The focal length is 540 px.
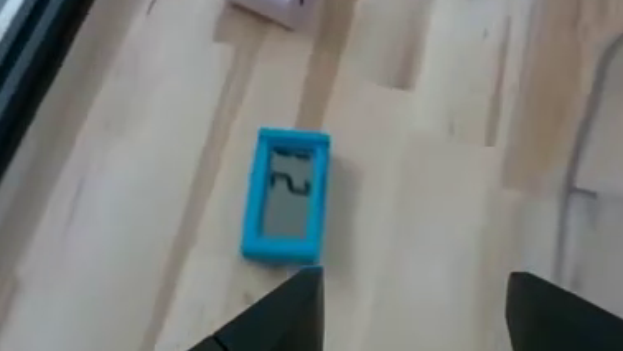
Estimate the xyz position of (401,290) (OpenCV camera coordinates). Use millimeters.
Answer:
(43, 55, 248)

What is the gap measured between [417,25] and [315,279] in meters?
0.247

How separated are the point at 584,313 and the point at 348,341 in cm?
17.3

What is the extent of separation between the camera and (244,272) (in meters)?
0.254

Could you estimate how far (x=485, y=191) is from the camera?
269 mm

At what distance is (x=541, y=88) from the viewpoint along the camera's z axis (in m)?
0.294

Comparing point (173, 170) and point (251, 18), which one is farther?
point (251, 18)

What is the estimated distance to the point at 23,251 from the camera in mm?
261

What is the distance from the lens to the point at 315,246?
24.4 cm

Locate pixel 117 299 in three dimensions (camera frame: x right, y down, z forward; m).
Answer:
(-0.088, 0.057, 0.251)

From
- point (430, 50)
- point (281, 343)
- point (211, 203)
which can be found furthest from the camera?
point (430, 50)

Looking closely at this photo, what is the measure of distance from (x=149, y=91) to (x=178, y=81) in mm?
16

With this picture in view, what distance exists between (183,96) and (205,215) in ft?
0.226

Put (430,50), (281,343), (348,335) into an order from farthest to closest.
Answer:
1. (430,50)
2. (348,335)
3. (281,343)

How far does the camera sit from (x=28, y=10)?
0.990ft

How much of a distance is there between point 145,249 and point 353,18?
172mm

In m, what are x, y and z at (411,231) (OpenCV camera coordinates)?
(0.050, 0.028, 0.260)

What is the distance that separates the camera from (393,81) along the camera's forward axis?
297 mm

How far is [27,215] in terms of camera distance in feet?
0.881

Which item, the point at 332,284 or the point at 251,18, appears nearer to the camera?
the point at 332,284

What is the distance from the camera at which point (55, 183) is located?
275 mm

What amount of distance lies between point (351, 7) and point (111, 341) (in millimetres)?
220
